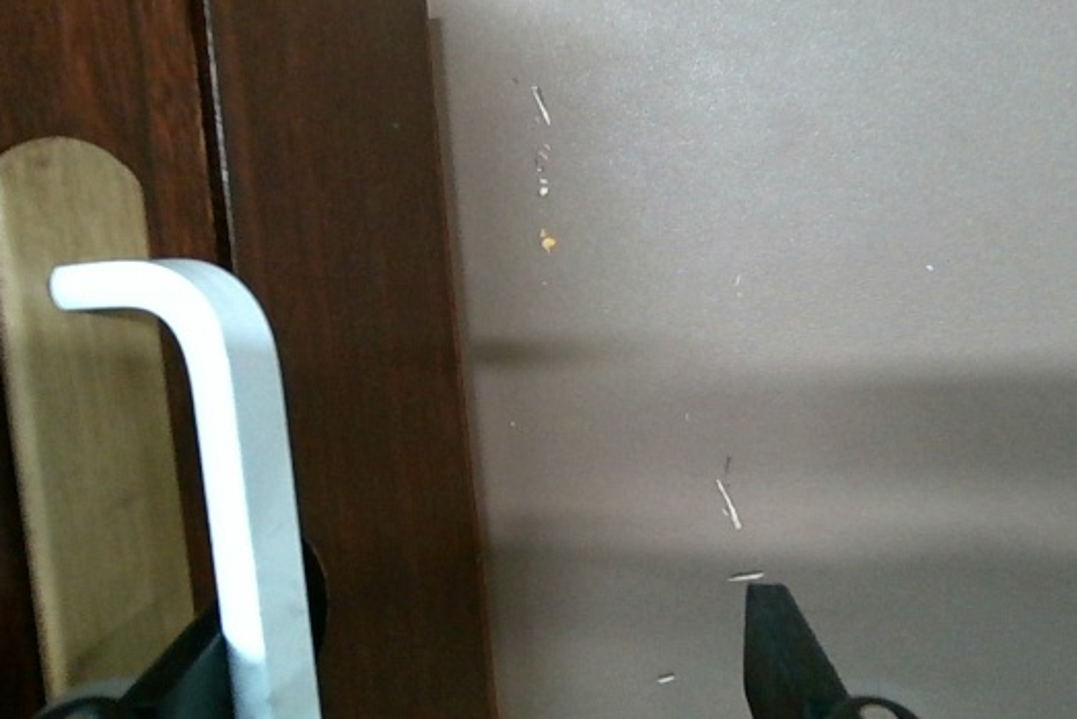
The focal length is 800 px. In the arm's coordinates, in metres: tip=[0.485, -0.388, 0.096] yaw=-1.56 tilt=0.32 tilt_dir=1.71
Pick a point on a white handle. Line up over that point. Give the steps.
White handle: at (215, 318)
Where the gripper would land: (632, 447)
Offset right in the picture ≈ -0.028 m
Offset up in the picture ≈ 0.066 m
Picture right, in the arm's axes = (cos(yaw), sin(yaw)) = (cos(-1.56), sin(-1.56)) = (0.011, -1.000)
Picture up, in the arm's axes = (-sin(yaw), cos(yaw)) = (1.000, 0.011)
Move = offset right × picture right + offset up × picture up = -0.028 × (0.011, -1.000) + 0.066 × (1.000, 0.011) = (0.066, 0.029) m
Target = tip + move = (0.485, -0.388) + (0.066, 0.029) = (0.551, -0.359) m
Length of the move = √(0.066² + 0.029²) = 0.072 m
Lined up already (within 0.02 m)? 0.072 ≥ 0.02, so no
